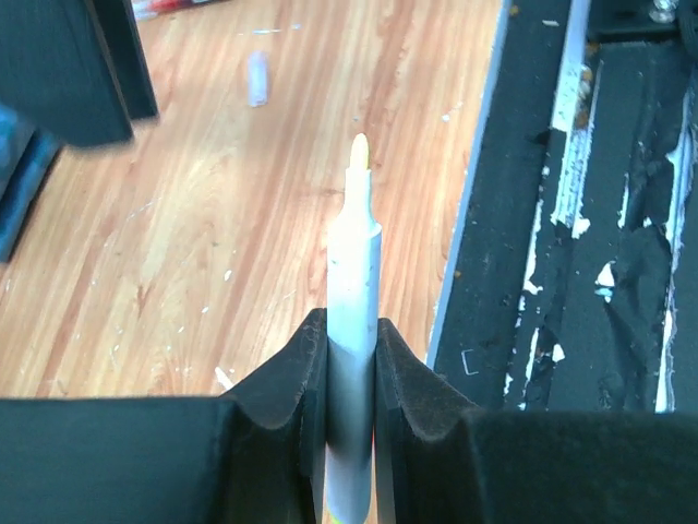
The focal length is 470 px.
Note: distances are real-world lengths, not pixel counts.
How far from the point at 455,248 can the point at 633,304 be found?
8.7 cm

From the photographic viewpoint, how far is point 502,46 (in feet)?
0.910

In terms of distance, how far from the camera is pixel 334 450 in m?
0.118

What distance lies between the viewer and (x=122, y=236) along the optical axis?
35.0cm

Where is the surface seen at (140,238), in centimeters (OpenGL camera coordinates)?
(-15.1, 1.7, -34.1)

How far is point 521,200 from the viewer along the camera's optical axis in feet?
0.807

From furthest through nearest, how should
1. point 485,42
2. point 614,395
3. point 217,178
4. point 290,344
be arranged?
point 217,178 > point 485,42 > point 614,395 > point 290,344

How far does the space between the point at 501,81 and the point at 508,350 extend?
15.4 cm

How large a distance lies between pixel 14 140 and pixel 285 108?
0.739 feet

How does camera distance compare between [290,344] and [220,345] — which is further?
[220,345]

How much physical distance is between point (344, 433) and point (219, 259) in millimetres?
213

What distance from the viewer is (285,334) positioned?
0.893 ft

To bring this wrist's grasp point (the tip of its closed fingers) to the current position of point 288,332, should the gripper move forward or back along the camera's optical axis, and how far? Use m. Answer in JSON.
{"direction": "forward", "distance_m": 0.123}

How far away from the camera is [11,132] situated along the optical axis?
1.209 feet

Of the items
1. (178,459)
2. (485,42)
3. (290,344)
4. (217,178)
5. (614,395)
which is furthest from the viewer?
(217,178)

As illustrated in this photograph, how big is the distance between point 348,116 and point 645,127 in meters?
0.166

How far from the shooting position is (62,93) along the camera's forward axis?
9.2 cm

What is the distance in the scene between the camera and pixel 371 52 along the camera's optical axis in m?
0.311

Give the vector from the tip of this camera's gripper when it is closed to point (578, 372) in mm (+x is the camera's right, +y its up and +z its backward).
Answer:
(102, -30, -59)

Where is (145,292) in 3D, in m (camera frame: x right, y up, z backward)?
(-0.140, -0.021, -0.324)

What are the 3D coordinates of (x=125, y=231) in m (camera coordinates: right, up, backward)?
(-0.165, 0.022, -0.349)

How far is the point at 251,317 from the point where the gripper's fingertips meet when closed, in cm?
14.9

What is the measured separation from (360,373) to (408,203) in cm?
16.9

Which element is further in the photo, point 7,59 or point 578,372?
point 578,372

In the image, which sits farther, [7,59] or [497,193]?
[497,193]

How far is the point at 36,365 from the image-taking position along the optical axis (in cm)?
34.4

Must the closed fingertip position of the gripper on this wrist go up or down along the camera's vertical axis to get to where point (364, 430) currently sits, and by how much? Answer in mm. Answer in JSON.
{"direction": "down", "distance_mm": 22}
